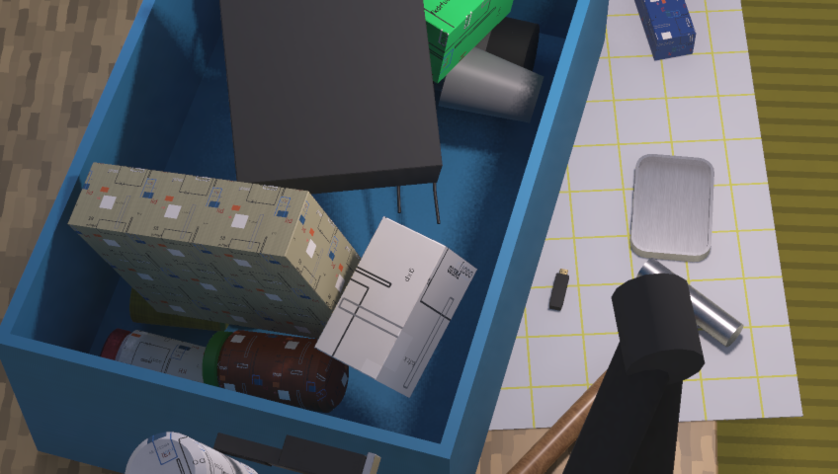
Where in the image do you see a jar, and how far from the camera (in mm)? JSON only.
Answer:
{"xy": [275, 369], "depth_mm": 1833}

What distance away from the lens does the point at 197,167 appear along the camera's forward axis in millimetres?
2106

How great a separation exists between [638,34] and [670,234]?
246 millimetres

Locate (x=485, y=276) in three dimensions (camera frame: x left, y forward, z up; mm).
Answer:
(-65, 2037, -39)

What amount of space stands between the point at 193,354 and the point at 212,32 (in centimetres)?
39.9

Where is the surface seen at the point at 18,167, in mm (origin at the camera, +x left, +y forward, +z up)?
(405, 2114, 70)

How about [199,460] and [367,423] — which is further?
[367,423]

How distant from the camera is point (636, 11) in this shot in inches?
86.66

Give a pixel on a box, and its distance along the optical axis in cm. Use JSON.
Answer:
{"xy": [217, 247], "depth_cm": 174.6}

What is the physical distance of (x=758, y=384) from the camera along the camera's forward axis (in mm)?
1978

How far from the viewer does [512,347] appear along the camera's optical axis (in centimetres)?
199.2

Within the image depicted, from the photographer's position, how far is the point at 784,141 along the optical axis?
3221 millimetres

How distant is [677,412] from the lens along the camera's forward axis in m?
1.489

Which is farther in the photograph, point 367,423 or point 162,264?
point 367,423

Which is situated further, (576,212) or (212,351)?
(576,212)

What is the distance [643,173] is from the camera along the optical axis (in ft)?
6.875

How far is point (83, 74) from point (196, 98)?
0.408 ft

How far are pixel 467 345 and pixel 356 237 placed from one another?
6.39 inches

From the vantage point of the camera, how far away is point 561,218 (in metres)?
2.073
